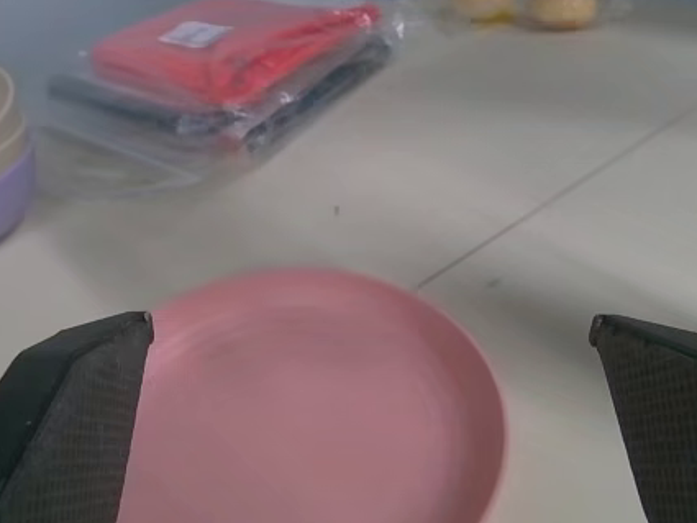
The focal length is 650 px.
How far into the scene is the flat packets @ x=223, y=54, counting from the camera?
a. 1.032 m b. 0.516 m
b. 0.516 m

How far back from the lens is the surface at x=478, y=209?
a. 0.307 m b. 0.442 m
b. 0.442 m

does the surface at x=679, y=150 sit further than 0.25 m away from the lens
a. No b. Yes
b. Yes

